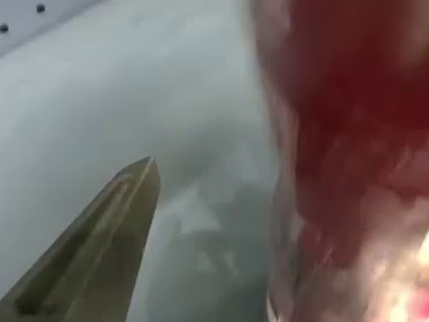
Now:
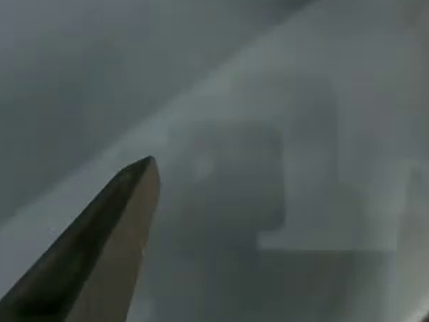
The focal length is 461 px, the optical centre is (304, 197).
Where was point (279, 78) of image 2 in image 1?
hidden
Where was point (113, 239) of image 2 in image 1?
on the gripper
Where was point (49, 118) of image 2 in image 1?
out of view
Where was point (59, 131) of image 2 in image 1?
out of view
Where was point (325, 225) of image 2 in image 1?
out of view
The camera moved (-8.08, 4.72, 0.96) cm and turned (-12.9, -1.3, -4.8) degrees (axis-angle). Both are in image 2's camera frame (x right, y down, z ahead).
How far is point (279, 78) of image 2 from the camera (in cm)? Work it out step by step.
Match in image 1: hidden, so can't triangulate
Estimated depth ≈ 19.6 cm
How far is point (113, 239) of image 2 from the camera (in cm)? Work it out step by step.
Match in image 1: it moves with the camera, so can't triangulate
Estimated depth ≈ 9.4 cm
